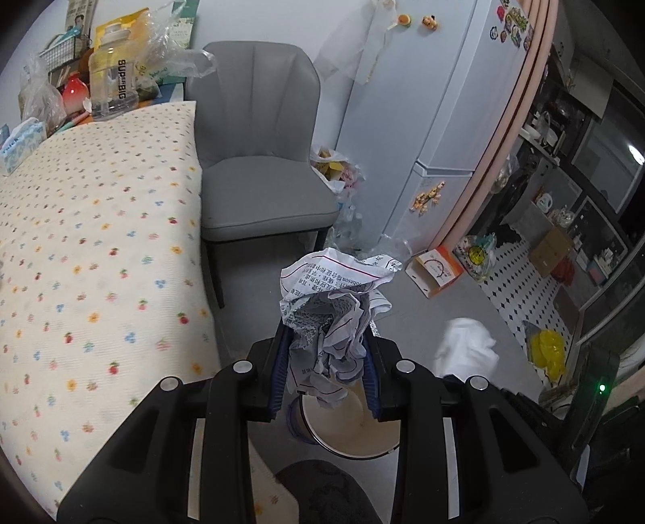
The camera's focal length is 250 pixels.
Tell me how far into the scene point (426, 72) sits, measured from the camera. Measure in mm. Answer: 617
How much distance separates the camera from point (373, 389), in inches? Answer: 2.9
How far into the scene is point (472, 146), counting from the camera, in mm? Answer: 815
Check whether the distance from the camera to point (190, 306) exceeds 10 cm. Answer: yes
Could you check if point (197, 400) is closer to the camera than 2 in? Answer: no
